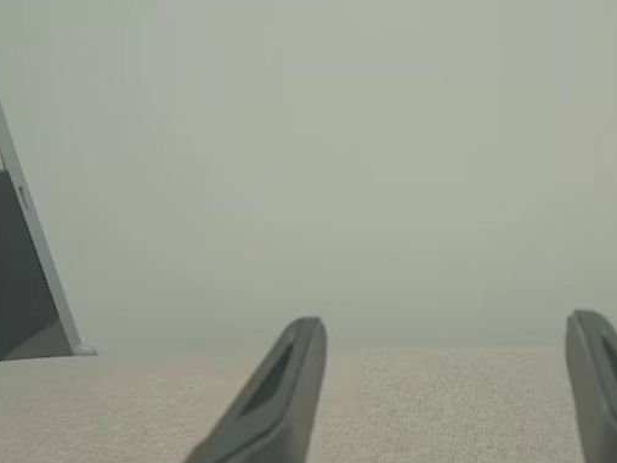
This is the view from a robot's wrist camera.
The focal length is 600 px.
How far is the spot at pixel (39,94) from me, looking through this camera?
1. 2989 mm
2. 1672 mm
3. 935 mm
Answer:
3. 935 mm
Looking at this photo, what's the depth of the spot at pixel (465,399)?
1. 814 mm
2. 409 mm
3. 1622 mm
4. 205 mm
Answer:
2. 409 mm
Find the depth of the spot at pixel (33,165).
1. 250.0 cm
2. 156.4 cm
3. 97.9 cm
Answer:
3. 97.9 cm
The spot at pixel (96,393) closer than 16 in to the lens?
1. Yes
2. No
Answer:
2. No
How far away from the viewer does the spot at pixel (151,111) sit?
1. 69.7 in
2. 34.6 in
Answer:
2. 34.6 in
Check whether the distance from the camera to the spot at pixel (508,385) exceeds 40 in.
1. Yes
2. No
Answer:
2. No
